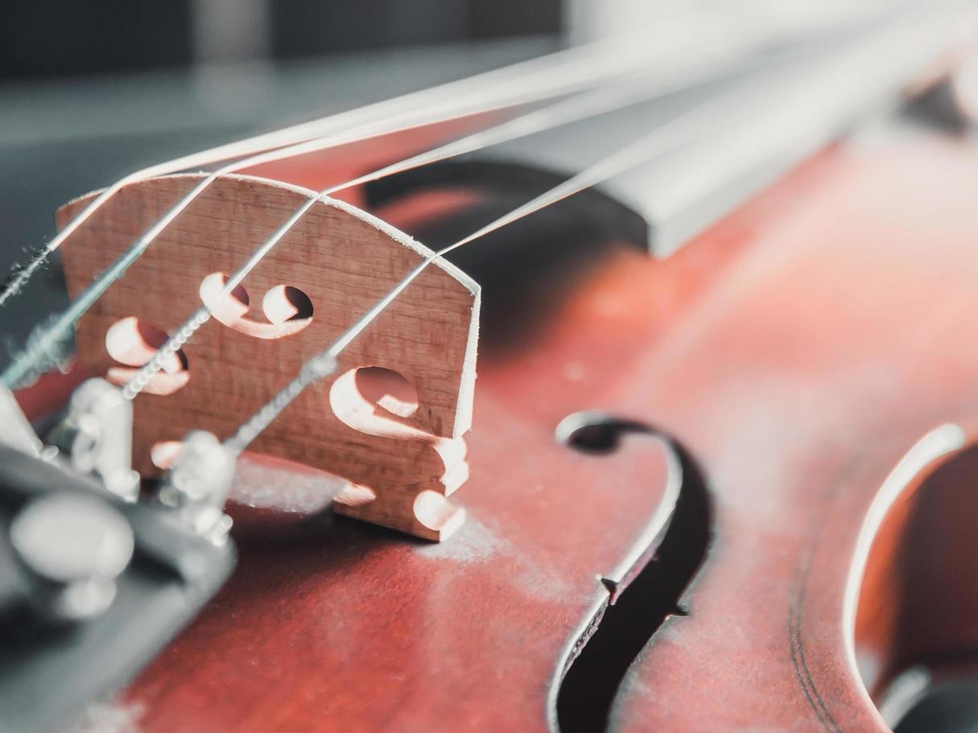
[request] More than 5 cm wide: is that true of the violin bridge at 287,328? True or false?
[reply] False
